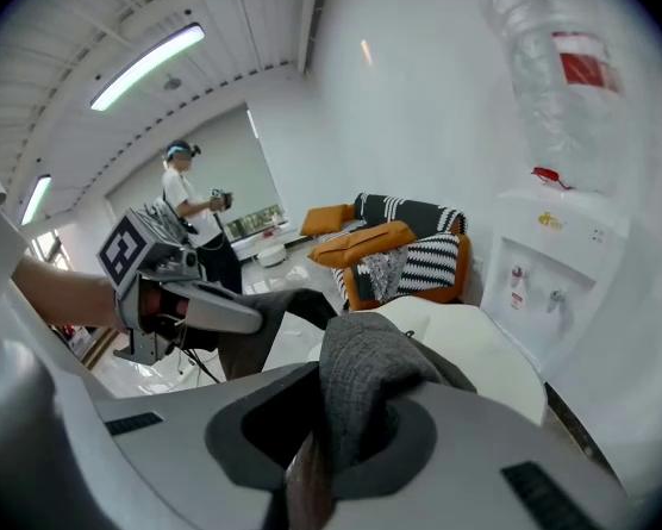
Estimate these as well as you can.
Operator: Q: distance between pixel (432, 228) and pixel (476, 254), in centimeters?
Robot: 27.1 centimeters.
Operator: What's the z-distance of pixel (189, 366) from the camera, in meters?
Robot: 1.103 meters.
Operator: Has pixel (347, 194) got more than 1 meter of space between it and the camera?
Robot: Yes.
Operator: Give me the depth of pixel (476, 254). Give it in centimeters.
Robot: 75.1 centimeters.
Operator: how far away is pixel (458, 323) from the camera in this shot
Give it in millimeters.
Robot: 444 millimeters.
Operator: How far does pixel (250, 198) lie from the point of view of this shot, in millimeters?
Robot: 2716 millimeters.
